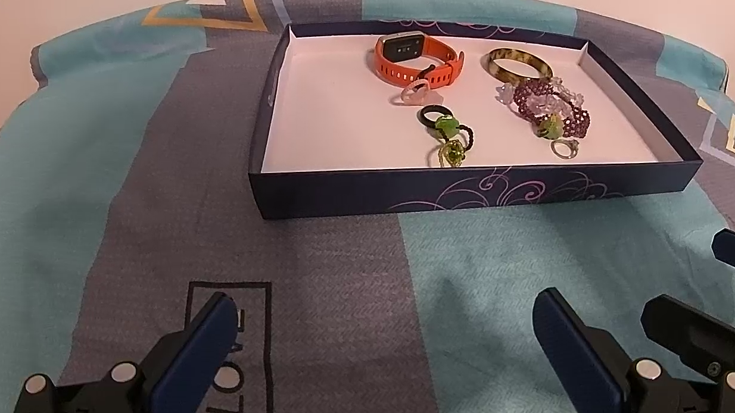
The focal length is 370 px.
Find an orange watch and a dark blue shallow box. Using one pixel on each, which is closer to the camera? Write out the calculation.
Orange watch: at (406, 45), depth ≈ 28.7 cm
Dark blue shallow box: at (383, 190), depth ≈ 17.2 cm
Comparison: 17.2 < 28.7
Closer to the camera: dark blue shallow box
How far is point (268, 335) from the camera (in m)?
0.14
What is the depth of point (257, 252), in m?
0.17
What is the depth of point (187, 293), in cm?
14.6
